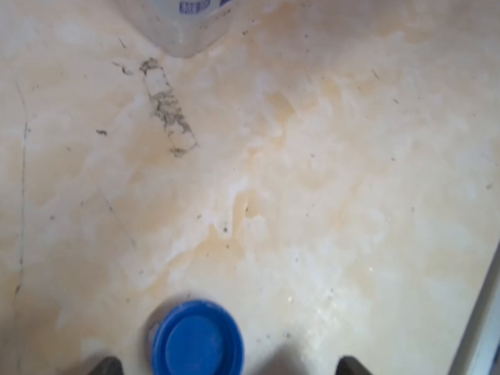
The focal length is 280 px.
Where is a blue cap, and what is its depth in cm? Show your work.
Pixel: (197, 343)
Edge pixels: (151, 355), (243, 355)
Size in the image = 243 - 151 = 92 px
Physical size ~ 3.3 cm
Depth = focal length * physical size / size in the image = 280 * 3.3 / 92 = 10.0 cm
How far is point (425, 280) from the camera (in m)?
0.133
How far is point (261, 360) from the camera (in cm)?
10.7
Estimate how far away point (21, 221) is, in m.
0.107
